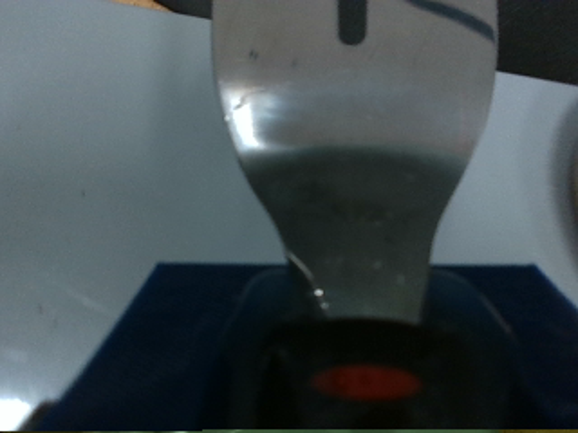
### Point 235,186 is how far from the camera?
5.6 in.

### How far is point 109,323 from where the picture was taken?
5.0 in.

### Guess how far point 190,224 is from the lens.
5.4 in.

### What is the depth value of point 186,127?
5.8 in.

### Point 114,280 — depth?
5.2 in.

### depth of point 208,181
5.6 in.

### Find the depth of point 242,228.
5.5 in.

